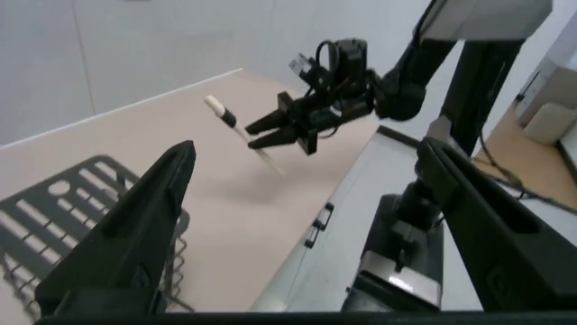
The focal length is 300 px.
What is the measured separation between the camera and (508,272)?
7.6 cm

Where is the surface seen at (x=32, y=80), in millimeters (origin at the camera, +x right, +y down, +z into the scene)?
(-515, -172, 587)

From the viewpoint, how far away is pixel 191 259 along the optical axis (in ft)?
1.562

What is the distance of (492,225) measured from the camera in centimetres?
8.2

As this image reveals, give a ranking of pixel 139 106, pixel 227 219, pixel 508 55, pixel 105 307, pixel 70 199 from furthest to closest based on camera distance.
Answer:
1. pixel 139 106
2. pixel 227 219
3. pixel 508 55
4. pixel 70 199
5. pixel 105 307

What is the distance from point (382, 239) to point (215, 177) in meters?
0.376

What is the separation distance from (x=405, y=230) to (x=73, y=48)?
0.799m

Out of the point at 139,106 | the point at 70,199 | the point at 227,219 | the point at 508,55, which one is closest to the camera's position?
the point at 70,199

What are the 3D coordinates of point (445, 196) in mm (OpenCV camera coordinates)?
(57, 11, 106)

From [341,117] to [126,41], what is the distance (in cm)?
60.2

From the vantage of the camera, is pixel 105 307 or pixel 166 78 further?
pixel 166 78

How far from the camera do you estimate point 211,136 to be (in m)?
0.781

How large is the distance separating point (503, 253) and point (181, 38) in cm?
99.1

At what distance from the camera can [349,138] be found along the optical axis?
948 millimetres

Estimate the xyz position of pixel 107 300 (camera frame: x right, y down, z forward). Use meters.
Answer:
(-0.039, 0.029, 0.062)

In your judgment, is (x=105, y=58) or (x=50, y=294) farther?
(x=105, y=58)

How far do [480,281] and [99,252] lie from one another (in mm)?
106

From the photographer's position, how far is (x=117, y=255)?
2.78 inches

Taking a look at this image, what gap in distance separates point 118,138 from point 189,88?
371 millimetres

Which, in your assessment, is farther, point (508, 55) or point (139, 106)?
point (139, 106)

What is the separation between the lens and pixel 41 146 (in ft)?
2.007

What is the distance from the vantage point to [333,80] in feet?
1.490

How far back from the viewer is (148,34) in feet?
2.575
